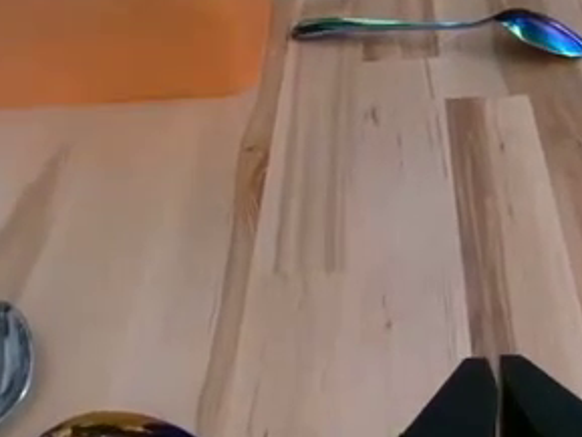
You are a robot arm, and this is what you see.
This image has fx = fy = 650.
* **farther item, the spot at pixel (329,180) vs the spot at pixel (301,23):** The spot at pixel (301,23)
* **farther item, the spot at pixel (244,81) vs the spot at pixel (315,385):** The spot at pixel (244,81)
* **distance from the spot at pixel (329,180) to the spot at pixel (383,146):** 3.4 cm
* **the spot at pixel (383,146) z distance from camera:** 32.3 cm
